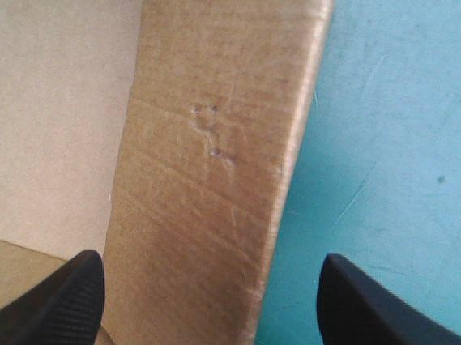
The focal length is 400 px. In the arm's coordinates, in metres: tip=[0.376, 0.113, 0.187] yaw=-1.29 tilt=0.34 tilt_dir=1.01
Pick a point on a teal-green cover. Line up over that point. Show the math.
Teal-green cover: pixel (390, 121)
Where the gripper would land: (251, 211)
Offset right in the picture ≈ 0.069 m
Offset up in the picture ≈ 0.051 m
Picture right, in the arm's axes = (cos(yaw), sin(yaw)) = (cos(-1.29), sin(-1.29)) = (0.277, -0.961)
Picture up, in the arm's axes = (-sin(yaw), cos(yaw)) = (0.961, 0.277)
Move = offset right · picture right + offset up · picture up = 0.069 · (0.277, -0.961) + 0.051 · (0.961, 0.277) = (0.068, -0.052) m
New position = tip + move = (0.376, 0.113) + (0.068, -0.052) = (0.444, 0.061) m
Length of the move = √(0.068² + (-0.052)²) = 0.086 m
Lined up before the move (within 0.02 m)? 0.086 ≥ 0.02, so no
